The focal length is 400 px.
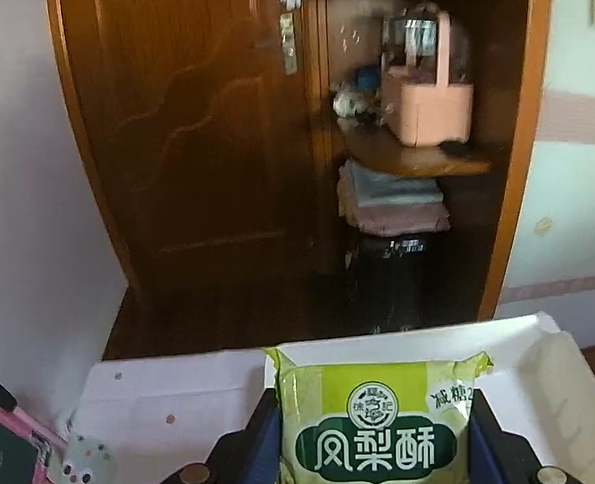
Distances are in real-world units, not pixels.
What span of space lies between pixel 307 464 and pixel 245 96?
1.33m

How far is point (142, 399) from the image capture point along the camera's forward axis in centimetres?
45.7

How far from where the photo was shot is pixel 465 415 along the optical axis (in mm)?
91

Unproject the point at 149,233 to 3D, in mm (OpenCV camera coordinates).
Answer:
(-609, -48, 1568)

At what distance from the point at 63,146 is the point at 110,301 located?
2.098ft

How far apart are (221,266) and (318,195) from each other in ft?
1.66

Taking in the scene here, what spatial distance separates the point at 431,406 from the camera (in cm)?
9.4

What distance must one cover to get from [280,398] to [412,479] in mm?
42

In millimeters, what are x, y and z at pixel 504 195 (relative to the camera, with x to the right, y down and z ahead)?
(434, -110, 771)

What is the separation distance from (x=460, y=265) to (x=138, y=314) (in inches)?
50.77

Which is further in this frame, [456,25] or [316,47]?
[316,47]

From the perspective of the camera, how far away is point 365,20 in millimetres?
1134

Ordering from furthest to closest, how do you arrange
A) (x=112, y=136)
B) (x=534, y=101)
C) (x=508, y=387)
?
1. (x=112, y=136)
2. (x=534, y=101)
3. (x=508, y=387)

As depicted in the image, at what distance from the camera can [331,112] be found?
1315 mm

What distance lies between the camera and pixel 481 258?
91.4cm

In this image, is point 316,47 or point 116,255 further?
point 116,255

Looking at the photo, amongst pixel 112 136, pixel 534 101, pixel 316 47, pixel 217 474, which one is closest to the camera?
pixel 217 474

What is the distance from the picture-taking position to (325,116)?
1.32 metres

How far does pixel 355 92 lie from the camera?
1181 millimetres

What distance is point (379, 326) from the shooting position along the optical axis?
1.33 meters

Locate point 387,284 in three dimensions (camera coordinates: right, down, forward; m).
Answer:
(0.278, 0.130, 1.213)

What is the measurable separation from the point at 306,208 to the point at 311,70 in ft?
1.73

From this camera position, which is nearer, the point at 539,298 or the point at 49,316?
the point at 539,298
